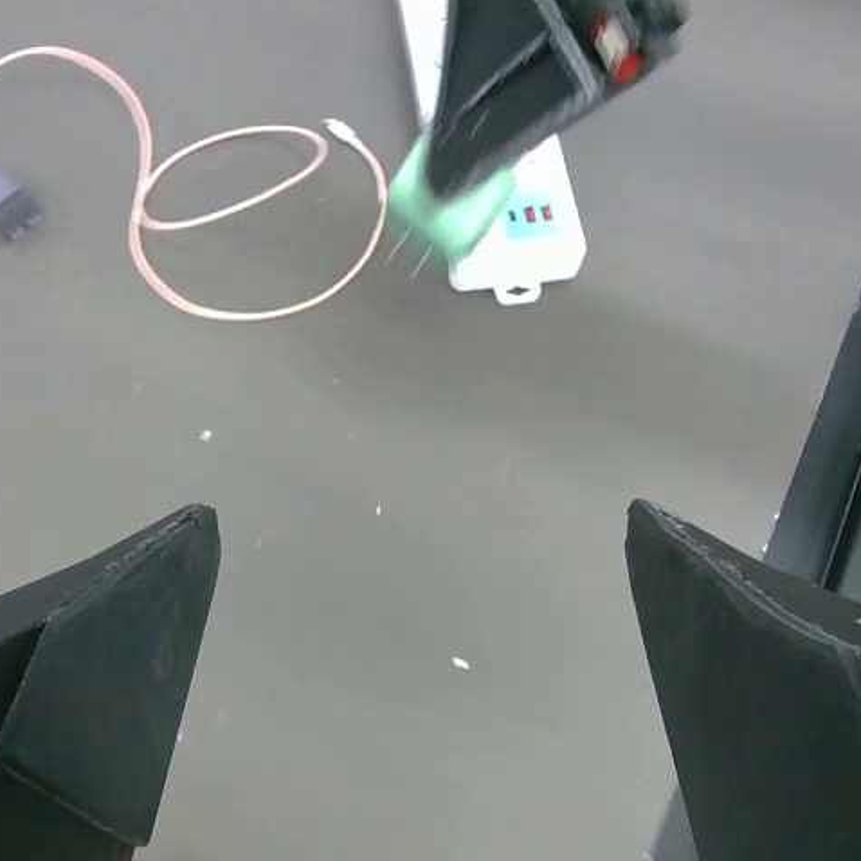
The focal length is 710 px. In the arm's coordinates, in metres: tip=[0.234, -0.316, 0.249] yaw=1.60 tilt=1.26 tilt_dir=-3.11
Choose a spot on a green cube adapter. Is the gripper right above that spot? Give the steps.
Green cube adapter: at (454, 222)
Going straight down, the gripper lands at: (427, 636)
Error right in the image: about 0.012 m
Error up in the image: about 0.139 m
Image right, in the arm's axes = (cos(yaw), sin(yaw)) = (cos(1.60), sin(1.60)) = (-0.029, 1.000)
Image up, in the arm's axes = (-sin(yaw), cos(yaw)) = (-1.000, -0.029)
Move = error right * image right + error up * image up = 0.012 * (-0.029, 1.000) + 0.139 * (-1.000, -0.029) = (-0.139, 0.008) m
Target = tip + move = (0.234, -0.316) + (-0.139, 0.008) = (0.095, -0.308) m
Distance to move = sqrt((-0.139)^2 + 0.008^2) = 0.139 m
Lined up (within 0.02 m)? 0.139 >= 0.02, so no
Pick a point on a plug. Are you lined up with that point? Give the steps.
Plug: at (2, 204)
Going straight down, the gripper lands at: (427, 636)
Error right in the image: about -0.256 m
Error up in the image: about 0.245 m
Image right, in the arm's axes = (cos(yaw), sin(yaw)) = (cos(1.60), sin(1.60)) = (-0.029, 1.000)
Image up, in the arm's axes = (-sin(yaw), cos(yaw)) = (-1.000, -0.029)
Move = error right * image right + error up * image up = -0.256 * (-0.029, 1.000) + 0.245 * (-1.000, -0.029) = (-0.238, -0.263) m
Target = tip + move = (0.234, -0.316) + (-0.238, -0.263) = (-0.004, -0.579) m
Distance to move = sqrt((-0.238)^2 + (-0.263)^2) = 0.355 m
Lined up (within 0.02 m)? 0.355 >= 0.02, so no
